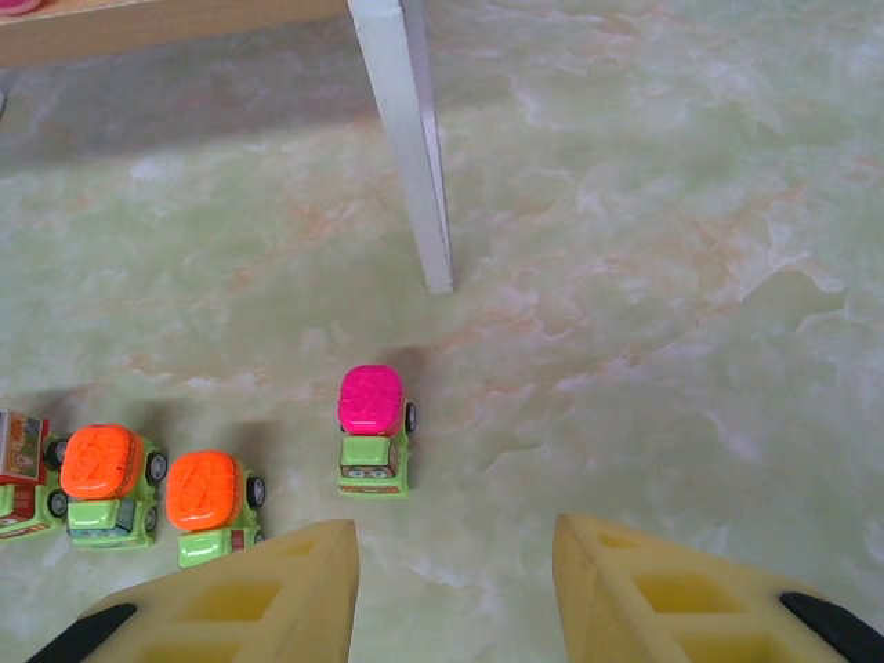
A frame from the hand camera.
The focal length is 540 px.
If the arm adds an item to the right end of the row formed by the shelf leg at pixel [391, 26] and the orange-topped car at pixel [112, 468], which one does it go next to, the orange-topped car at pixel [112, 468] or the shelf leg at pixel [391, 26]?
the shelf leg
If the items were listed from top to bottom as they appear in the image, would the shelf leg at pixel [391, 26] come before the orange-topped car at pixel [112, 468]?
yes
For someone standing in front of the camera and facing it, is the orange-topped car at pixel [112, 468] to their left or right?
right
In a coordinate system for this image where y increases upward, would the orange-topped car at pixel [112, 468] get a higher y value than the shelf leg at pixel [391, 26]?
no
